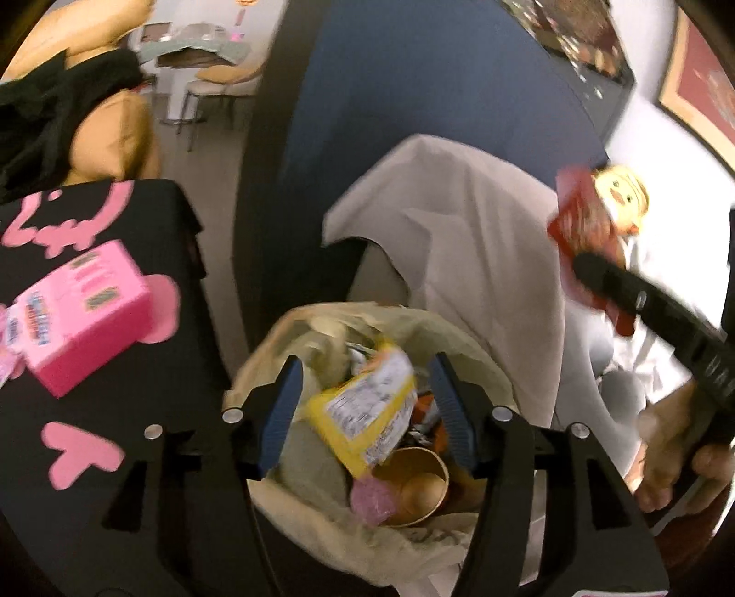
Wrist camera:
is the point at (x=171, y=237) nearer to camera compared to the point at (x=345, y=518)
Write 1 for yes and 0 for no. 0
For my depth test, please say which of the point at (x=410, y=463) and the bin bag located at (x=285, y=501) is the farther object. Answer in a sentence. Measured from the camera, the farther of the point at (x=410, y=463) and the bin bag located at (x=285, y=501) is the point at (x=410, y=463).
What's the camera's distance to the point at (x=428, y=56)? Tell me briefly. The point at (x=428, y=56) is at a depth of 260 millimeters.
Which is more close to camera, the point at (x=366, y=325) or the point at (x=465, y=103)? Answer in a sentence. Between the point at (x=366, y=325) and the point at (x=465, y=103), the one more in the foreground is the point at (x=366, y=325).
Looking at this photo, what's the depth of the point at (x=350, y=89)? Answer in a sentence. Seen from the camera, the point at (x=350, y=89) lies at a depth of 270 millimeters.
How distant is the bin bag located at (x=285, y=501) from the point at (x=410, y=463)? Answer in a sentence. The distance from the point at (x=410, y=463) to the bin bag located at (x=285, y=501) is 113 millimeters.
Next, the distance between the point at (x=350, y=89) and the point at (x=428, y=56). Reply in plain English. Straight-line distance, the point at (x=350, y=89) to the point at (x=428, y=56): 118 millimeters.
